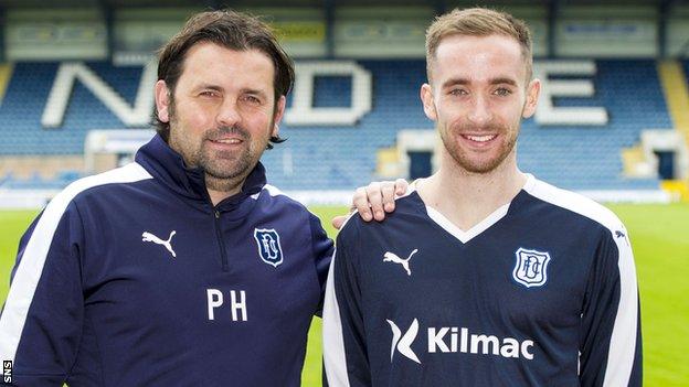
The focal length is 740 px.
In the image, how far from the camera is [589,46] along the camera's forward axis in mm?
29312

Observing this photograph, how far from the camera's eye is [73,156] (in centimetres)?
2605

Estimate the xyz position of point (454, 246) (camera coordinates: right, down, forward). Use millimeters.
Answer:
(358, 173, 2402)

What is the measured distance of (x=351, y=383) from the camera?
254cm

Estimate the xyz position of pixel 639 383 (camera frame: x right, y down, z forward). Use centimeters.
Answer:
(96, 62, 241)

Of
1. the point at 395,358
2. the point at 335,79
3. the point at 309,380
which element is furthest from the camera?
the point at 335,79

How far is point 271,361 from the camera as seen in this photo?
8.14 ft

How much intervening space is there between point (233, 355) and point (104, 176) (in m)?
0.75

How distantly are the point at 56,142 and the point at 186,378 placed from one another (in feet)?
86.3

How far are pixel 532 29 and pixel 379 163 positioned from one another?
29.2 feet

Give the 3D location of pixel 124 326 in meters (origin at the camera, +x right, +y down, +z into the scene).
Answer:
(-0.71, 0.43, 2.38)

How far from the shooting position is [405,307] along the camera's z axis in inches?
93.3

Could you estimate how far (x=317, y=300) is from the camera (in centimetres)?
273

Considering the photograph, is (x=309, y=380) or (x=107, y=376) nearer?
(x=107, y=376)

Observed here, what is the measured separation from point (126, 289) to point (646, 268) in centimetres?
840

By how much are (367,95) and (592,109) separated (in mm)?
8515

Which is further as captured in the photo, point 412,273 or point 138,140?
point 138,140

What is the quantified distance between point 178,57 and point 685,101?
2907 centimetres

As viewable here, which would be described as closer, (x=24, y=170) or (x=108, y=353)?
(x=108, y=353)

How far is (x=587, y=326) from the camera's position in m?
2.35

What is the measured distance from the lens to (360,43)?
2934 cm

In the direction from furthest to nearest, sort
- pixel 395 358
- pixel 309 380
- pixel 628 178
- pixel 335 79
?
pixel 335 79
pixel 628 178
pixel 309 380
pixel 395 358

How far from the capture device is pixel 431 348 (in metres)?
2.30
